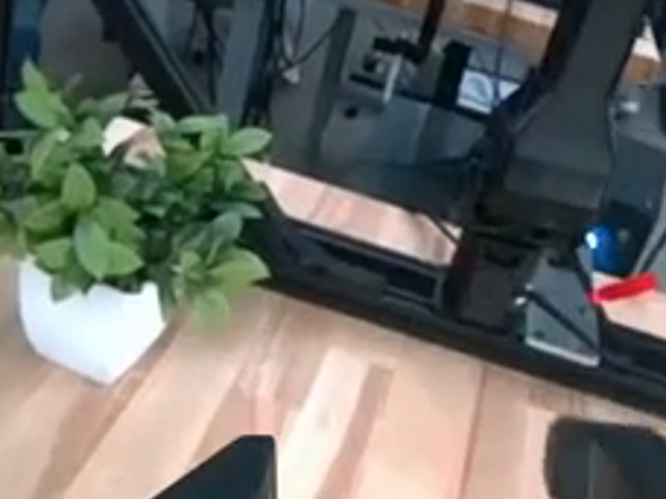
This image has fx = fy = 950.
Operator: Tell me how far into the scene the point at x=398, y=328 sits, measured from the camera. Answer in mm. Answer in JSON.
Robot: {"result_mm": 627}
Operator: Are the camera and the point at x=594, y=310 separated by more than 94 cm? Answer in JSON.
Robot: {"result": false}
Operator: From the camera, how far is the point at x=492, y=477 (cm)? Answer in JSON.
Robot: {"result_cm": 52.0}
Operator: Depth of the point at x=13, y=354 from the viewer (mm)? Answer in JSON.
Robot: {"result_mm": 517}
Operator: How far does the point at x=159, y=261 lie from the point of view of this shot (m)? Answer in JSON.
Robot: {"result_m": 0.453}
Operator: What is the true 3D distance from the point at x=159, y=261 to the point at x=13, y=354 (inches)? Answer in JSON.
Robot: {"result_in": 4.8}
